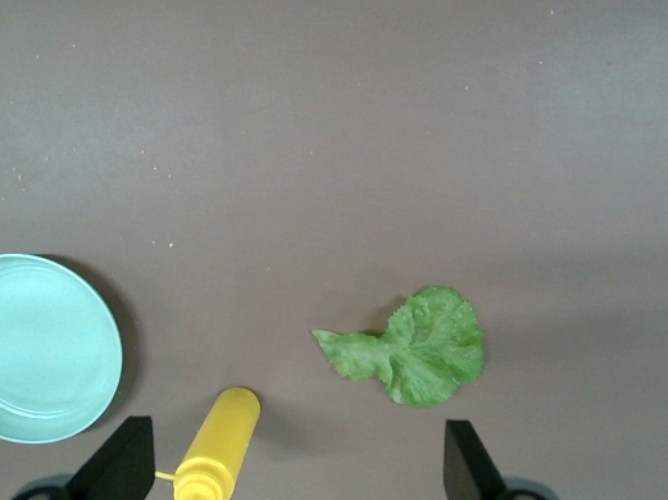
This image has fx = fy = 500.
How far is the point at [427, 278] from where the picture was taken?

The estimated depth of the point at [427, 278] from the camera is 19.7 inches.

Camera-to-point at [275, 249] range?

The point at [275, 249] is at a depth of 19.7 inches.

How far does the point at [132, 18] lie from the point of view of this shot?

Measured from the camera, the point at [132, 18] is 18.5 inches away.

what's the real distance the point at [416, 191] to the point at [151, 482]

distance from the point at [416, 191] to the point at [151, 482] is roughly 15.3 inches

